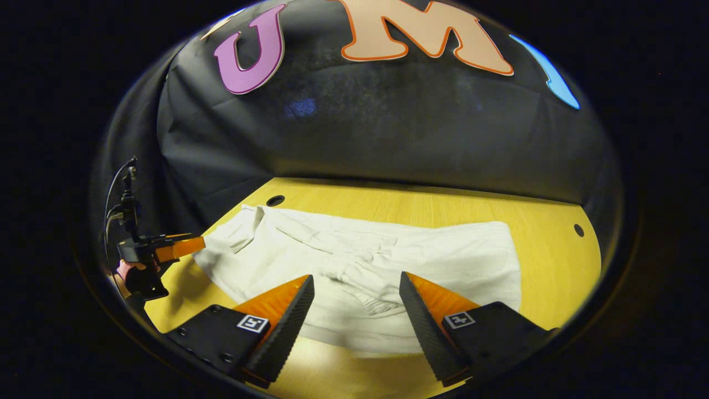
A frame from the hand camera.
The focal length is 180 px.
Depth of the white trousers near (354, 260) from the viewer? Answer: 22.3 centimeters
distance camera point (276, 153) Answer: 41.4 centimeters
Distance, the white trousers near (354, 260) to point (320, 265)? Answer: 4.8 centimeters
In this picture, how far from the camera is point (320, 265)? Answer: 22.8 centimeters
